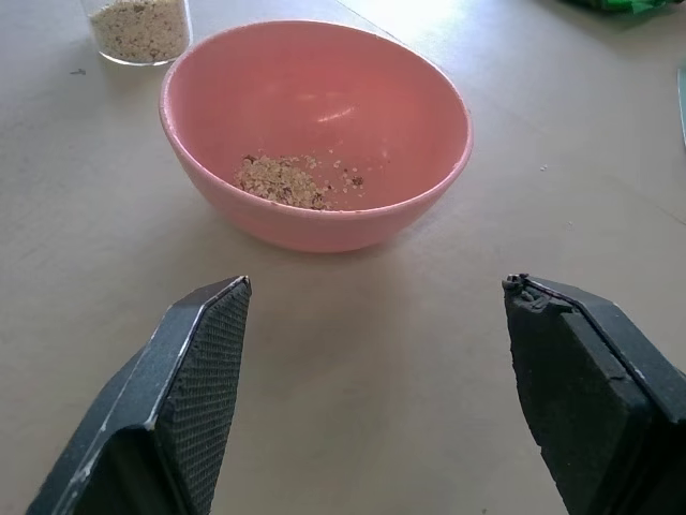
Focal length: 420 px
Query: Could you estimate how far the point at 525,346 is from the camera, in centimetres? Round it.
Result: About 9 centimetres.
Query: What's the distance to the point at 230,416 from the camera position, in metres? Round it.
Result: 0.09 metres or so.
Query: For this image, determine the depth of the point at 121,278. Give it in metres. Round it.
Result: The point at 121,278 sits about 0.18 metres away.
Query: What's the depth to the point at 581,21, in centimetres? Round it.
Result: I'd estimate 39 centimetres.
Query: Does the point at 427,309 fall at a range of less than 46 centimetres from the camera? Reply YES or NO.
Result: YES.
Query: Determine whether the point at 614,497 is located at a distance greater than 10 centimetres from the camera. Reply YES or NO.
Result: NO.
